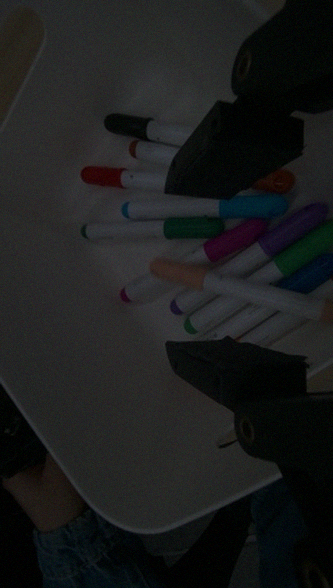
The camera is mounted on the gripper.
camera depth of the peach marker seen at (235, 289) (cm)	22.0
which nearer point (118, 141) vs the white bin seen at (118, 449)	white bin seen at (118, 449)
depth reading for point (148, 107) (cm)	24.9
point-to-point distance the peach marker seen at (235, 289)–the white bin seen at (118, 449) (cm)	13.0
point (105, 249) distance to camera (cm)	28.2
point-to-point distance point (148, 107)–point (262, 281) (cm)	17.1
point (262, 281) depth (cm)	21.6
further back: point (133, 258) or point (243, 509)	point (243, 509)
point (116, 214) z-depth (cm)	27.5
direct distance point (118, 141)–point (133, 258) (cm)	10.2
